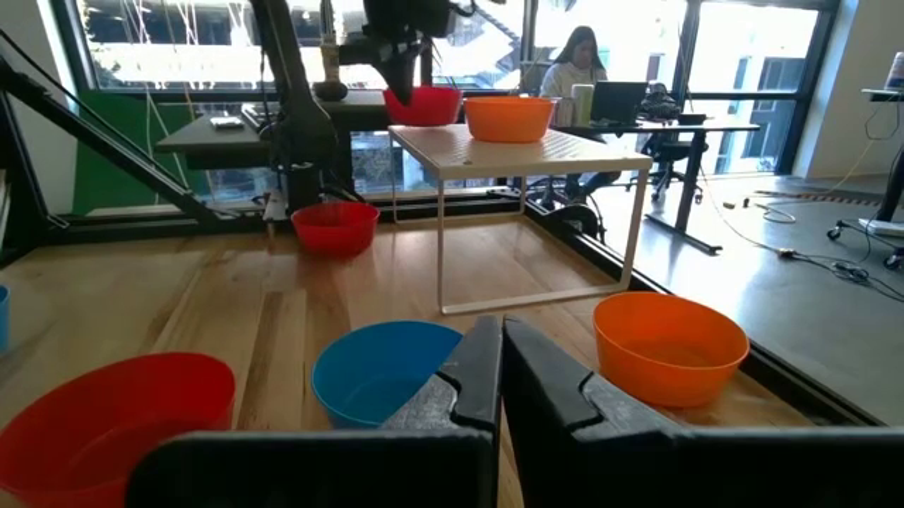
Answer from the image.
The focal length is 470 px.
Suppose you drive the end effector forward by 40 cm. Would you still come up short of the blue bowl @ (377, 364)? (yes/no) no
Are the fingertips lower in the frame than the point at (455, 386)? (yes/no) no
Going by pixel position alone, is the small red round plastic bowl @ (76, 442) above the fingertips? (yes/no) no
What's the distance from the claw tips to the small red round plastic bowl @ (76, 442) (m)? ~0.33 m
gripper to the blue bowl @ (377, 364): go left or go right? left
